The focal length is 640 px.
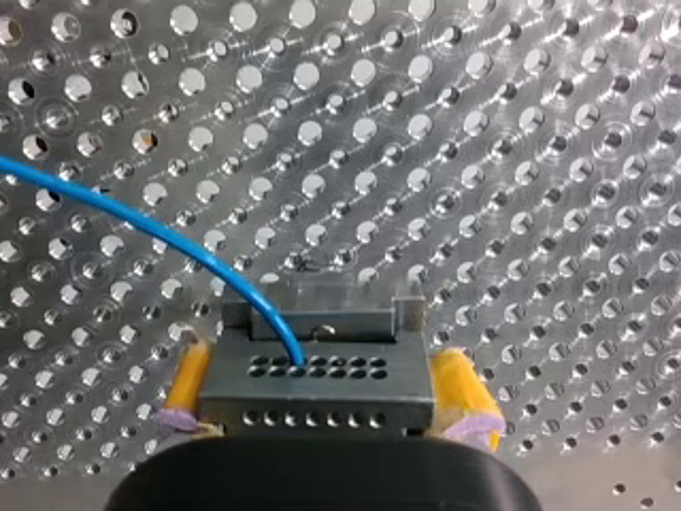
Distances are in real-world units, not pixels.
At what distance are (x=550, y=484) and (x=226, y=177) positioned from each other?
0.706ft

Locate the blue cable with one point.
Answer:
[130,218]

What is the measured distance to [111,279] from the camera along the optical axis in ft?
0.843

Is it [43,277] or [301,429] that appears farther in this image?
[43,277]

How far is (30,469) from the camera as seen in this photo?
0.293m

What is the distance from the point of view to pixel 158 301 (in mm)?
263

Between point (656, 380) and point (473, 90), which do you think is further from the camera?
point (656, 380)

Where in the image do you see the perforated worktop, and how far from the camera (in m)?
(556, 213), 0.256 m

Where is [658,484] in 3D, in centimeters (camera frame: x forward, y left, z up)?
(31.8, -15.6, -11.2)

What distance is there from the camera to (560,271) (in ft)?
0.878

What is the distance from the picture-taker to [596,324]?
0.913 feet

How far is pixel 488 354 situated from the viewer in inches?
11.09

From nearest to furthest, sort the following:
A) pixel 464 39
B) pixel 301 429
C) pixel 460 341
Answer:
1. pixel 301 429
2. pixel 464 39
3. pixel 460 341

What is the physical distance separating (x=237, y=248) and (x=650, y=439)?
0.701 feet

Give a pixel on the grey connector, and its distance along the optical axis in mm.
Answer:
(316,375), 122 mm

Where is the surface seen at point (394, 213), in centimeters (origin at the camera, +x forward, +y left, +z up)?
(25.3, -2.1, 1.6)

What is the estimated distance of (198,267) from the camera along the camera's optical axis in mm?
259

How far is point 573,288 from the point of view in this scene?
0.271m

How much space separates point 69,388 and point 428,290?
16.2cm

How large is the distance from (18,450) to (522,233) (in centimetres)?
24.6
